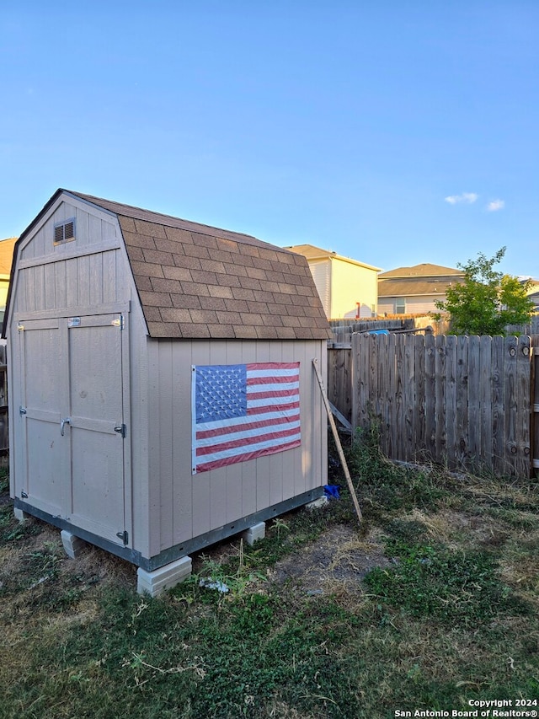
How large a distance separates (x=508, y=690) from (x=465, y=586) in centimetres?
94

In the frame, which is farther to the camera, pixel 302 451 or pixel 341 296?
pixel 341 296

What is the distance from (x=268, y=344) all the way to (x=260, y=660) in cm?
236

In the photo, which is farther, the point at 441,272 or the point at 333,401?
the point at 441,272

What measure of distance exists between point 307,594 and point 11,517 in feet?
10.6

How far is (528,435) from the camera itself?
15.4ft

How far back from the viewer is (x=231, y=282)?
3674mm

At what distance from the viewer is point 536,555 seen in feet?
10.9

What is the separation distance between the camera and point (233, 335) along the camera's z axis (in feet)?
11.3

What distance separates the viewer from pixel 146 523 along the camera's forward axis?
2.94 m

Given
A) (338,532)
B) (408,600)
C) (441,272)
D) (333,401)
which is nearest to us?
(408,600)

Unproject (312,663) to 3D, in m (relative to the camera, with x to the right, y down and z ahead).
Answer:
(0.22, 1.59, 2.26)

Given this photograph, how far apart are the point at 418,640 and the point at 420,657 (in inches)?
5.3

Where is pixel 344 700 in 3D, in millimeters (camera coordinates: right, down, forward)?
(350, 1600, 2041)

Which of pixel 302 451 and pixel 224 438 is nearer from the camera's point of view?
pixel 224 438

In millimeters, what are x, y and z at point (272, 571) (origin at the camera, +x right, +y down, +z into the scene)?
(22, 1602, 3289)

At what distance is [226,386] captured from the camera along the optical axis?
11.5 feet

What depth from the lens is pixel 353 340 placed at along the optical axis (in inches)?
243

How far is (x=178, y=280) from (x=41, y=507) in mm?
2474

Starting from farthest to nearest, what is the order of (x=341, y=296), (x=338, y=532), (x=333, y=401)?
(x=341, y=296)
(x=333, y=401)
(x=338, y=532)

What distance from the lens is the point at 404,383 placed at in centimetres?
562

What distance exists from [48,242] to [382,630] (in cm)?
381

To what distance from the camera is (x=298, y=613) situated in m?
2.72
